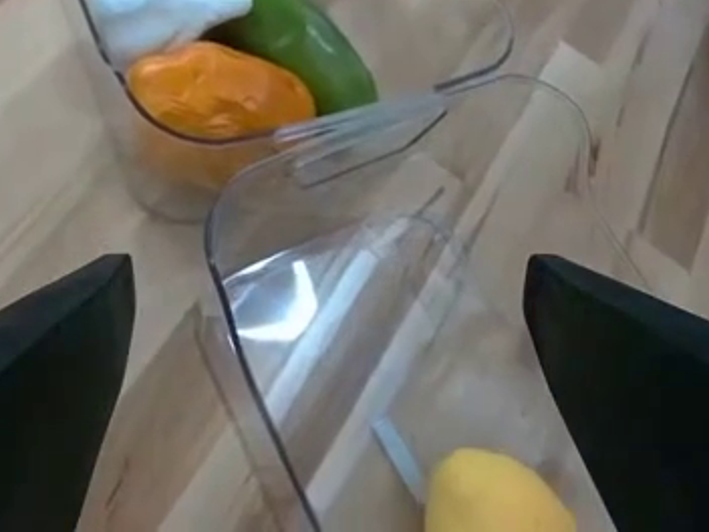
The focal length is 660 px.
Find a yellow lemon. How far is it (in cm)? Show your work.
Pixel: (490, 494)
Edges: (430, 489), (548, 489)
Size in pixels = 548 − 430 = 118 px
True size ≈ 4.7 cm
Distance = focal length × true size ÷ size in pixels = 660 × 4.7 ÷ 118 = 26.3 cm
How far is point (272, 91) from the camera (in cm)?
29.2
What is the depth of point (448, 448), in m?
0.303
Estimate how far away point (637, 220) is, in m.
0.388
